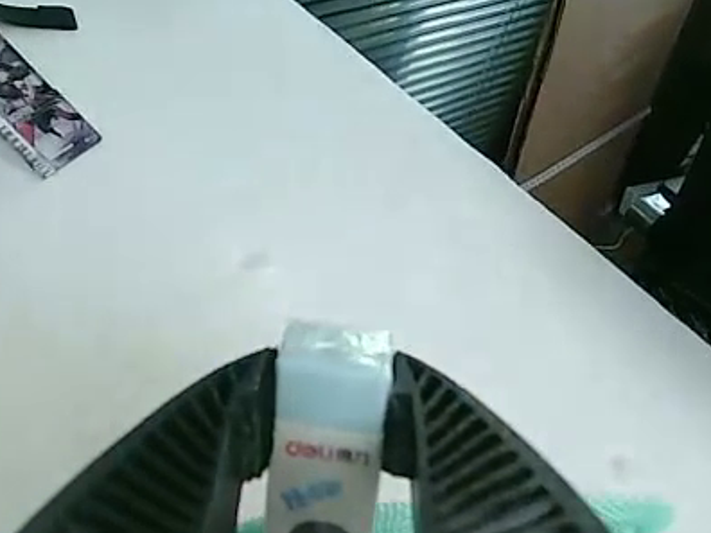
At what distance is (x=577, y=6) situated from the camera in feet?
3.934

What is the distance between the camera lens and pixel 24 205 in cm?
47.5

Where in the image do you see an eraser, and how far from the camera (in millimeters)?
(324,512), 139 millimeters

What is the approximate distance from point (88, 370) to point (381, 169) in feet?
0.823

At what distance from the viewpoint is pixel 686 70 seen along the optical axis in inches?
63.78

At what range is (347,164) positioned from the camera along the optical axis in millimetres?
565

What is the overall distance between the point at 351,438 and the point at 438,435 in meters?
0.022

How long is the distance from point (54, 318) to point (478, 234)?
272mm

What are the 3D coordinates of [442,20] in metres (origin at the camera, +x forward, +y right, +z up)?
(1.193, 0.129, 0.366)

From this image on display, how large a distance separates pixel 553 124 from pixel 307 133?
91.5 centimetres

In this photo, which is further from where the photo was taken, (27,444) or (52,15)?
(52,15)

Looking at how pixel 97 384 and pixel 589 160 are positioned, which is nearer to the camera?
pixel 97 384

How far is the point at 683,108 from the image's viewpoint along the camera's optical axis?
5.455 ft

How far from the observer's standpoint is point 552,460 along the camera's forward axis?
0.433 meters

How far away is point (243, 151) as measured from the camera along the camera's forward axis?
55.1 centimetres

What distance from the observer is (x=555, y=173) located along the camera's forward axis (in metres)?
1.535

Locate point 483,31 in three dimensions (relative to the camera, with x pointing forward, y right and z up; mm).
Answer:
(1287, 206, 377)

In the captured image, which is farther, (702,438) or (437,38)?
(437,38)
